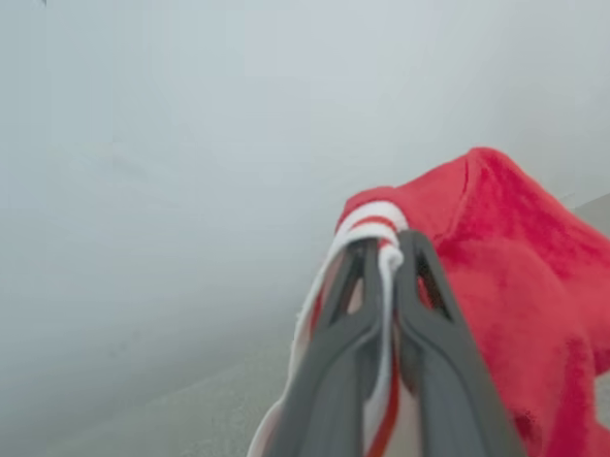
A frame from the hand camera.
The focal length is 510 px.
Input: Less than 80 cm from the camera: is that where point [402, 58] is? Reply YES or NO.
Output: YES
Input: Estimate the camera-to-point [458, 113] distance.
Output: 68.1 cm.
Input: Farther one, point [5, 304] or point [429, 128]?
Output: Point [429, 128] is deeper.
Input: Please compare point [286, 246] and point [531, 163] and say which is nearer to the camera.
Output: Pretty sure it's point [286, 246].
